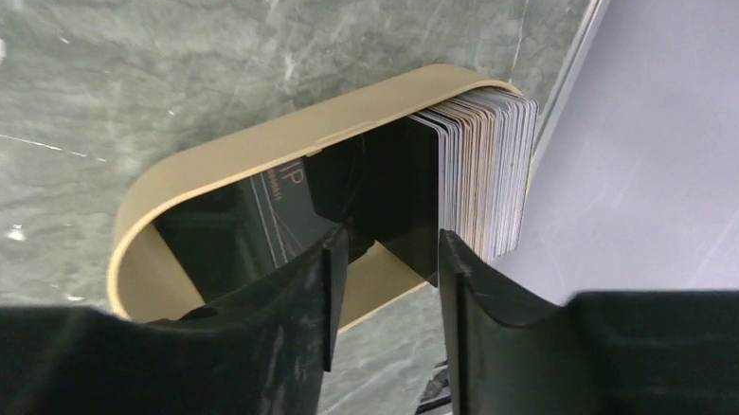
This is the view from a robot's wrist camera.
**Question:** Would the gripper have to move left or right to meet the card holder seen at (315, 135)?
**Answer:** left

**Question:** Along the line the hand is pointing, how far ahead of the fingertips does the card holder seen at (315, 135) lie in inches? Digits only.
**Answer:** 1.3

